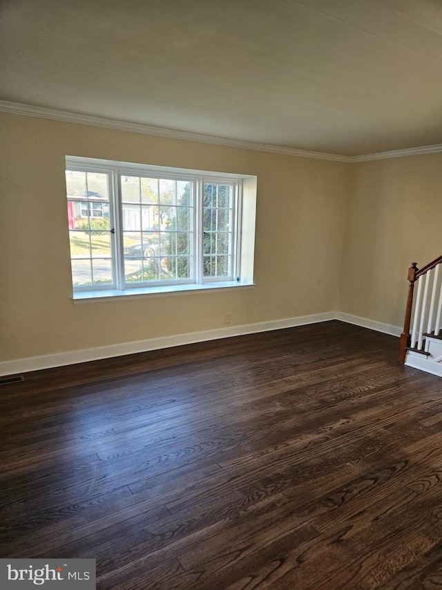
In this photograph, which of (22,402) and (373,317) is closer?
(22,402)

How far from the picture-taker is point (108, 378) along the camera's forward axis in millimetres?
3514

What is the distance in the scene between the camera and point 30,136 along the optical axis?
3297mm

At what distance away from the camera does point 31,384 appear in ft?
11.0

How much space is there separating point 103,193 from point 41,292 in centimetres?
127

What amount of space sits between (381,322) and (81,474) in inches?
177

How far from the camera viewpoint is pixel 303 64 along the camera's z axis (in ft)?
7.18

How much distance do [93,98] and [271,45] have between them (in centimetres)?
164

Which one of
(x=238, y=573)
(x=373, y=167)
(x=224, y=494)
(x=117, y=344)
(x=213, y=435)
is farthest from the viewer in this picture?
(x=373, y=167)

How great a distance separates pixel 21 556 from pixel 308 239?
4785 millimetres

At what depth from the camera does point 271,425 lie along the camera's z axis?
273cm

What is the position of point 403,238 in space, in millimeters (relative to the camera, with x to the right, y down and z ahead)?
(2495, -774, 4887)

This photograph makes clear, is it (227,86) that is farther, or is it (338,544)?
(227,86)

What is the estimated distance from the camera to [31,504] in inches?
76.0

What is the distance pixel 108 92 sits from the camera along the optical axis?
2746 millimetres

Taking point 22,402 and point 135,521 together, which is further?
point 22,402

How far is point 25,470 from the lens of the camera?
2.19 meters

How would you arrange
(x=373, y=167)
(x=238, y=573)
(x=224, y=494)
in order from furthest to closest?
1. (x=373, y=167)
2. (x=224, y=494)
3. (x=238, y=573)

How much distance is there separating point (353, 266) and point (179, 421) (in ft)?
13.2

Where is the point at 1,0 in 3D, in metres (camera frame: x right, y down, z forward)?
(-0.99, -1.32, 1.61)

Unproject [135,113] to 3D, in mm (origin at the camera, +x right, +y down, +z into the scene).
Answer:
(-793, -1675, 3299)

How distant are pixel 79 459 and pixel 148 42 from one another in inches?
99.0

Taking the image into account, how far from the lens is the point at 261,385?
3416 millimetres
